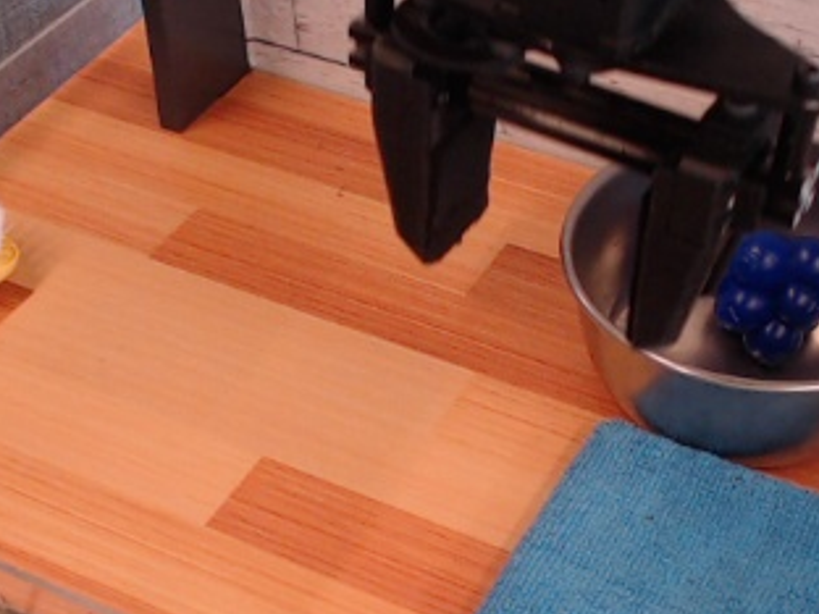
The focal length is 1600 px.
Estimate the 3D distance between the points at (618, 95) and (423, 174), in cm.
4.4
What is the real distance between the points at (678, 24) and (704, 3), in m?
0.01
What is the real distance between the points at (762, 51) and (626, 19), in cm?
2.8
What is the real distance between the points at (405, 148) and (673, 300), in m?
0.06
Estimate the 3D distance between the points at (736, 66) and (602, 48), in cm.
2.5
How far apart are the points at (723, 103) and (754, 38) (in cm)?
1.3
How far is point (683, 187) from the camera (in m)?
0.30
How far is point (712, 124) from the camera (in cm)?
29.8
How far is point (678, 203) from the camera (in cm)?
30.1
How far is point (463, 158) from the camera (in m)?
0.34
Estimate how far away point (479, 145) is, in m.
0.35
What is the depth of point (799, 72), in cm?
29.3
